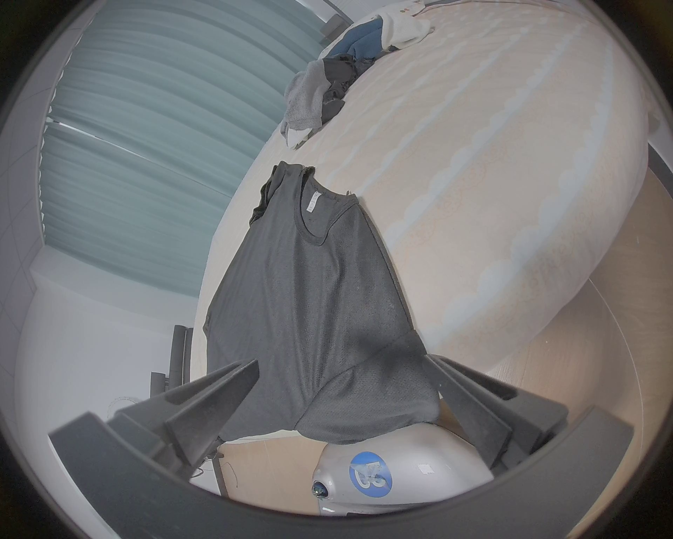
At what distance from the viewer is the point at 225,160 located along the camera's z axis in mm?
1298

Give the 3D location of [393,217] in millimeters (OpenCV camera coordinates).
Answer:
(49, -44, 148)

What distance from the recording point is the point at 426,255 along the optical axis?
0.12 metres

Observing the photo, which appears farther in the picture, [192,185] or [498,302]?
[192,185]

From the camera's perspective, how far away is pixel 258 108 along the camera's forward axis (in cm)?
109.9

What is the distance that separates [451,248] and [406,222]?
0.04 m

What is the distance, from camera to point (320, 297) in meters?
0.18

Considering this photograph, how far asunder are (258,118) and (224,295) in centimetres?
151.1

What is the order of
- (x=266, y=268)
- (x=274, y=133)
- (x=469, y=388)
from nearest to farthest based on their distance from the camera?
(x=469, y=388) < (x=266, y=268) < (x=274, y=133)

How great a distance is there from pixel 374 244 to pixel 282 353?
0.538 feet

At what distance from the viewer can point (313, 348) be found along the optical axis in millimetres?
166

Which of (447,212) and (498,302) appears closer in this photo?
(498,302)

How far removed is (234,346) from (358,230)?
1.090 feet

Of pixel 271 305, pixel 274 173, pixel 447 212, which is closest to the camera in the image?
pixel 447 212

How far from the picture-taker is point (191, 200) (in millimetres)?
1413

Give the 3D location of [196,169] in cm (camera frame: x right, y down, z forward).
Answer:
(-123.6, -88.9, 124.2)

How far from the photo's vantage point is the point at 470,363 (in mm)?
82

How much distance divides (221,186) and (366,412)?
1943mm

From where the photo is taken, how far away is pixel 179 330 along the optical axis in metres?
1.77

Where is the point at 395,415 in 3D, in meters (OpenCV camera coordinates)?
(0.039, 0.095, 0.096)

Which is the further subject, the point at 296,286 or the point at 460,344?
the point at 296,286

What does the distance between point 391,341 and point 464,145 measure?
166 mm

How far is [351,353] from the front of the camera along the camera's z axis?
0.14m
